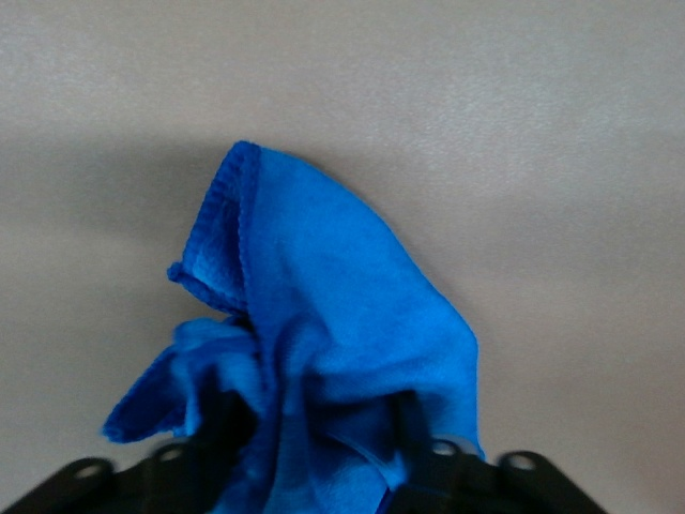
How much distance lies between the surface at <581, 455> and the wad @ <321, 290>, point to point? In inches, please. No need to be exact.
Around 6 inches
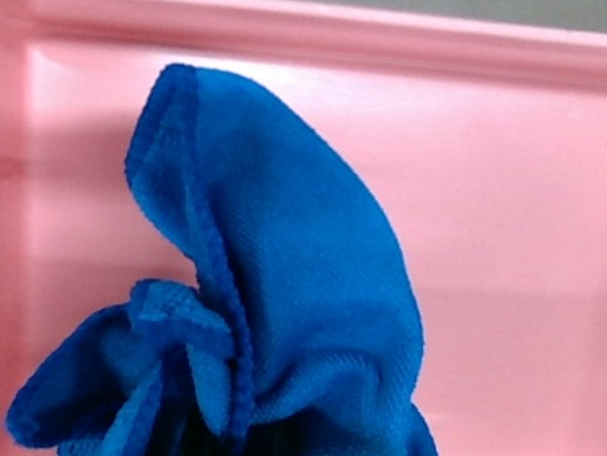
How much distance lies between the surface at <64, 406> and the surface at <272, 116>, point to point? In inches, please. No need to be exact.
Around 3 inches
